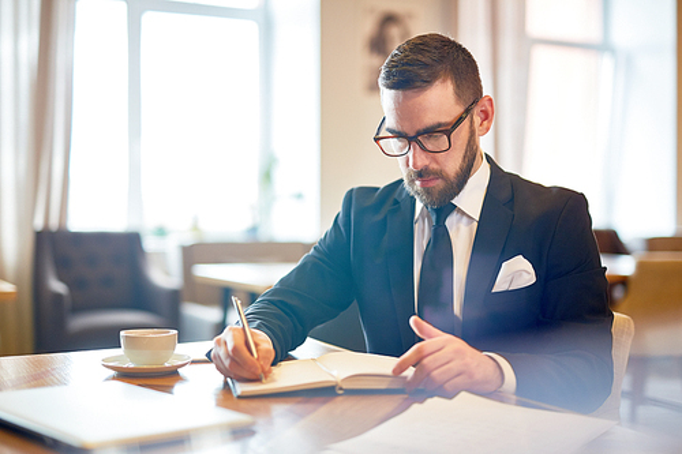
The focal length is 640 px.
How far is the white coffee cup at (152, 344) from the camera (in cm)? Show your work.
Opposite edges: (120, 344), (177, 343)
Actual span ≈ 8.9 cm
Apparent span = √((177 - 120)² + (344 - 343)²) = 57 px
Depth = focal length · actual span / apparent span = 640 · 8.9 / 57 = 99.9 cm
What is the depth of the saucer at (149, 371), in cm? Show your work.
Opposite edges: (101, 363), (191, 362)
Actual span ≈ 13.8 cm
Apparent span = √((191 - 101)² + (363 - 362)²) = 90 px
Depth = focal length · actual span / apparent span = 640 · 13.8 / 90 = 98.1 cm
